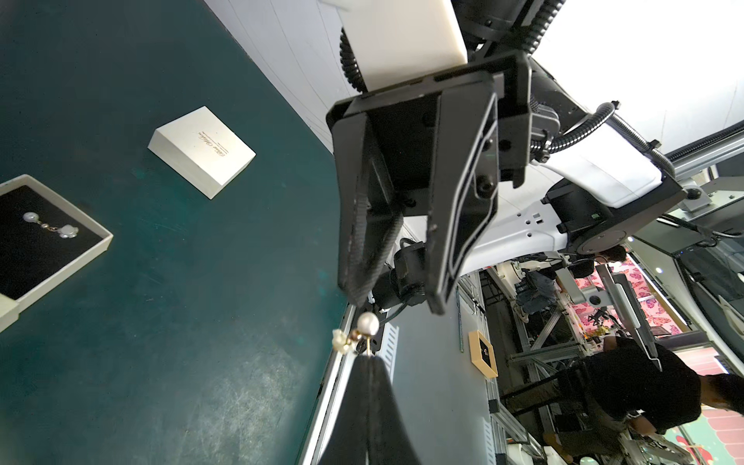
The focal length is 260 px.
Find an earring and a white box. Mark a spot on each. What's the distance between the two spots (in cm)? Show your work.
Earring: pixel (68, 231), depth ~ 22.0 cm
White box: pixel (195, 142), depth ~ 33.7 cm
Offset across the image ~ 10.9 cm
Depth offset = 33.7 - 22.0 = 11.7 cm
Total distance = sqrt(offset across the image**2 + depth offset**2) = sqrt(10.9**2 + 11.7**2) = 16.0 cm
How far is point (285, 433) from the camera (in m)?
0.298
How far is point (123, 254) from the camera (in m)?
0.259
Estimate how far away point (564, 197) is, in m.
0.369
